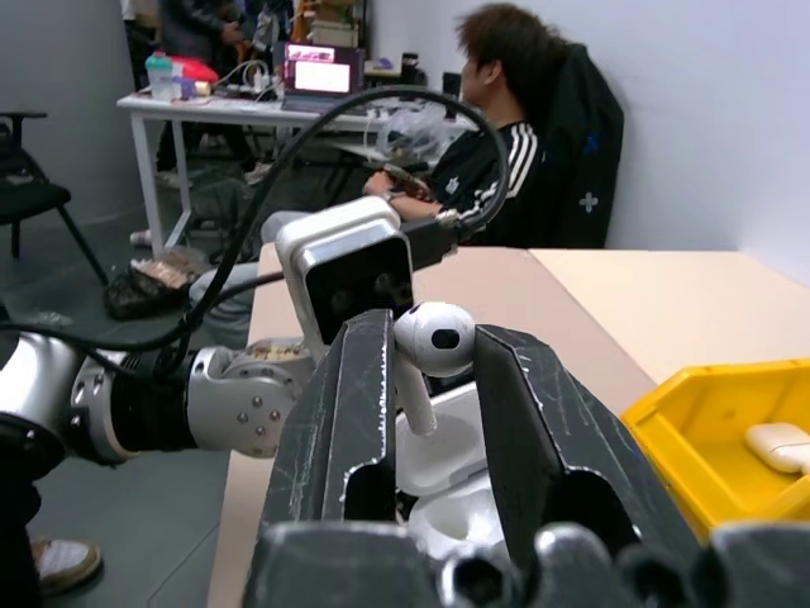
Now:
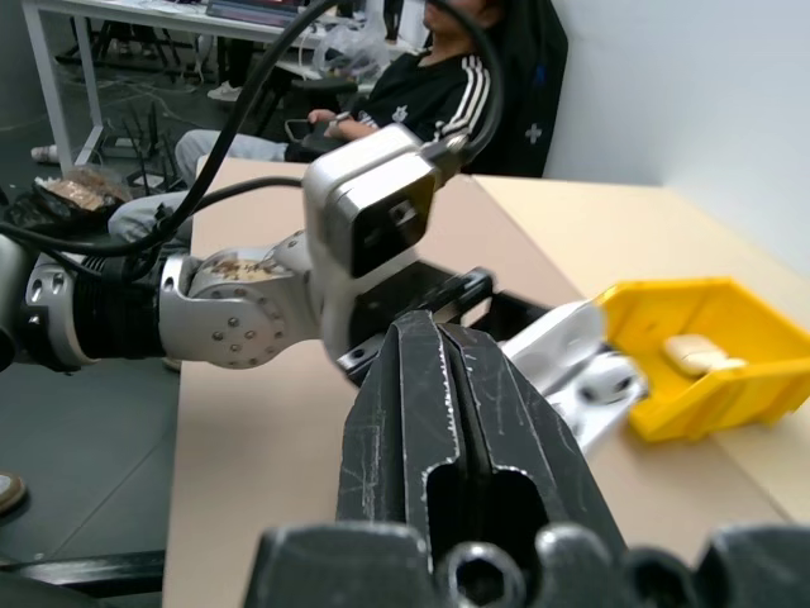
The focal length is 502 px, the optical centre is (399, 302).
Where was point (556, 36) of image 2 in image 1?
[608, 106]
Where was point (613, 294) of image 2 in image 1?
[680, 381]
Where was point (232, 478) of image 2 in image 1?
hidden
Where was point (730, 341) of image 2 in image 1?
out of view
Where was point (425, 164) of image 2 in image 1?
moved
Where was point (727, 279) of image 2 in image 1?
out of view
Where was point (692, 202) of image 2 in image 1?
[775, 266]
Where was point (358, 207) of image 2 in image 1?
moved
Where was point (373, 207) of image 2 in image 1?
moved
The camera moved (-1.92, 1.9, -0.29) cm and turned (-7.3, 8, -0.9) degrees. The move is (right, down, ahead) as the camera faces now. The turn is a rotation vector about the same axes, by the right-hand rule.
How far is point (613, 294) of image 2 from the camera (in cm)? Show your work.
Match in image 1: (680, 381)
Lens distortion: small
Without the rotation = (680, 381) rotated by (7.3, -8, 0.9) degrees = (591, 317)
Disparity in y = 317 - 294 = 23 px
Pixels from centre = 317 - 302 = 15 px
Depth = (focal length × move down - pixels from centre × move ahead) / disparity = (502 × 1.9 - 15 × (-0.29)) / 23 = (953.8 - (-4.35)) / 23 = 958.15 / 23 = 41.7 cm
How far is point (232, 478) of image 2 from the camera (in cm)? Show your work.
Match in image 1: hidden, so can't triangulate
Depth ≈ 29.4 cm
